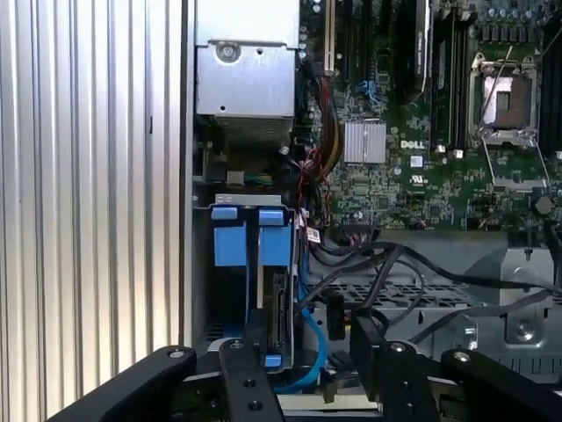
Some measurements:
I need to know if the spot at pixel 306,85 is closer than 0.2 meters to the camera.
no

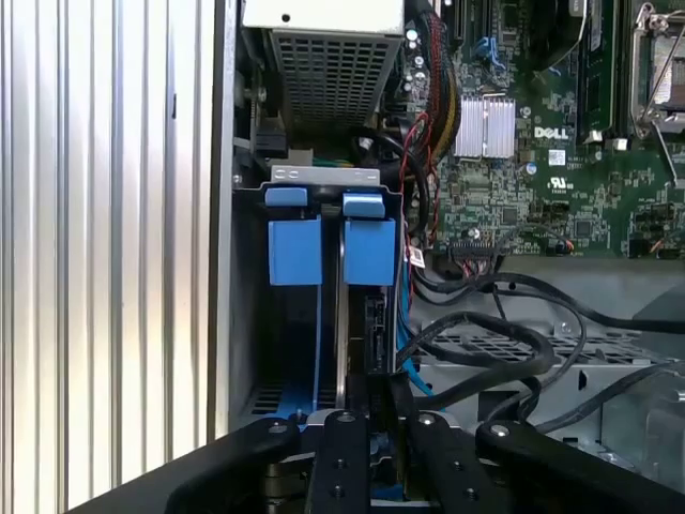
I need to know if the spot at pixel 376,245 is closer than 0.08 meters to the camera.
no

